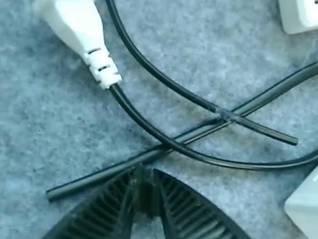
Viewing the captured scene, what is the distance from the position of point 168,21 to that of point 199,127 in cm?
4.7

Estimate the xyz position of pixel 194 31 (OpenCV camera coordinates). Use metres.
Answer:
(0.015, -0.038, 0.126)

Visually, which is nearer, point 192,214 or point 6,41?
point 192,214

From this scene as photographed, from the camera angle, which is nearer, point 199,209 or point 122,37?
point 199,209

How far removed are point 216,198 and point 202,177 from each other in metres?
0.010

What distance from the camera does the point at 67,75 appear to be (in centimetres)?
12.1

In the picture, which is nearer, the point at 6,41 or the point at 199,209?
the point at 199,209

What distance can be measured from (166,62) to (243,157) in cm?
5.1

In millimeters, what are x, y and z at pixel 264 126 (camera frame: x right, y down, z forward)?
(43, 3, 119)

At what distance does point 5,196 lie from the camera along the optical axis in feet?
0.378

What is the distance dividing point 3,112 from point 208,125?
80 millimetres

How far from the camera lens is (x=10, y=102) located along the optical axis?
119 mm

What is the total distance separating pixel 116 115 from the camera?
0.121 meters

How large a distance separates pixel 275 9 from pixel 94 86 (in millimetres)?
86

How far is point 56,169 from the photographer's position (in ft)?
0.385

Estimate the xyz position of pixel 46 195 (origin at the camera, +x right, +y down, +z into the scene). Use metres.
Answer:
(-0.042, 0.028, 0.114)

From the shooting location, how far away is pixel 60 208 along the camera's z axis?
11.6cm

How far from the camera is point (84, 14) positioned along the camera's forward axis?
11.0 centimetres

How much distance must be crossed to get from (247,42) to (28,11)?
0.092m

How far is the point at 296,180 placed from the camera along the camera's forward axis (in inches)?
4.84

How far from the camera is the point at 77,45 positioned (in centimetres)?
10.9
